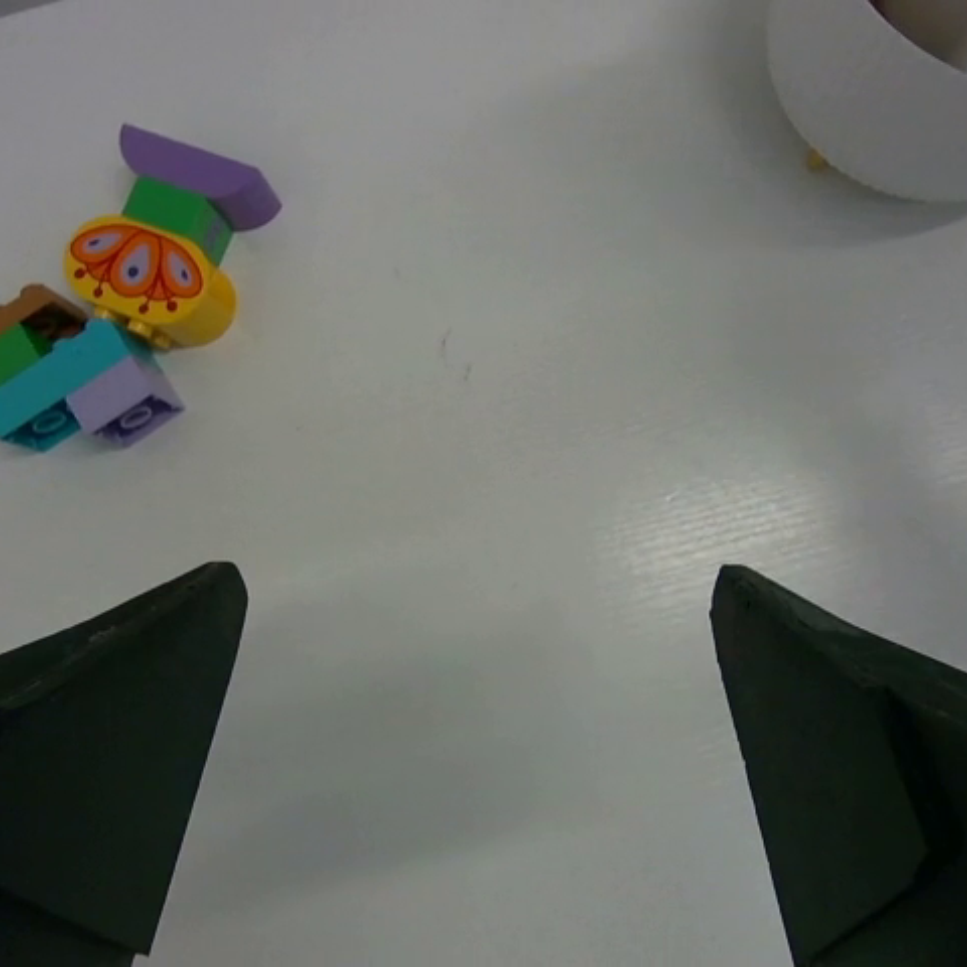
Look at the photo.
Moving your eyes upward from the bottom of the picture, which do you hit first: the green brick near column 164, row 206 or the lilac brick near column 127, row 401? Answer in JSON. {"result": "the lilac brick"}
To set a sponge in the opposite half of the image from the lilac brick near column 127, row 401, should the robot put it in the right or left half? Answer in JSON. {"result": "right"}
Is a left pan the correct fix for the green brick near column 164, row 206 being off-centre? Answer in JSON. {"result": "yes"}
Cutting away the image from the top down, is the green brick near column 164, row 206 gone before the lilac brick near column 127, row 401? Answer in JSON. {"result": "yes"}
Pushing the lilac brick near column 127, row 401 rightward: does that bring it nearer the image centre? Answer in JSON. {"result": "yes"}
